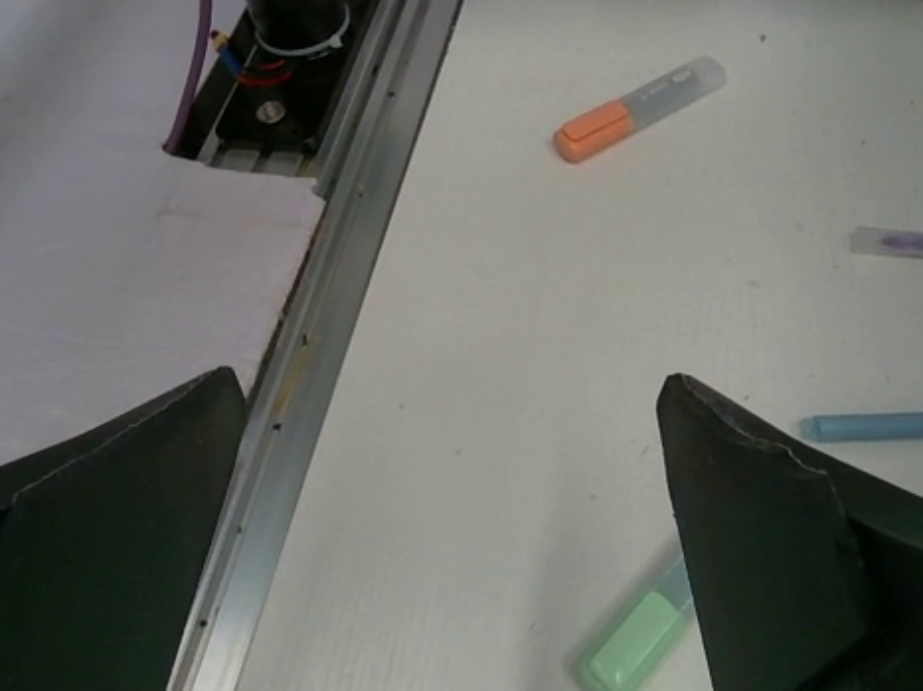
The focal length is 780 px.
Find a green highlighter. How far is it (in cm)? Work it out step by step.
Location: (633, 642)
Opposite edges: (622, 610), (668, 653)
Span in pixels = √((668 − 622)² + (653 − 610)²) = 63 px
Physical span ≈ 2.4 cm
Depth = focal length × physical span ÷ span in pixels = 780 × 2.4 ÷ 63 = 29.7 cm
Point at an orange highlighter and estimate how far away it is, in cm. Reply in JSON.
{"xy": [633, 109], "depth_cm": 46.4}
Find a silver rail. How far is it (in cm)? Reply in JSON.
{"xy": [342, 275], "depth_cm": 44.2}
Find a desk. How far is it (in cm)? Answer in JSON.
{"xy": [503, 275], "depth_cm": 42.0}
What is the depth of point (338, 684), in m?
0.31
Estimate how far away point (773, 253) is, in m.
0.41
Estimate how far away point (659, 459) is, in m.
0.35
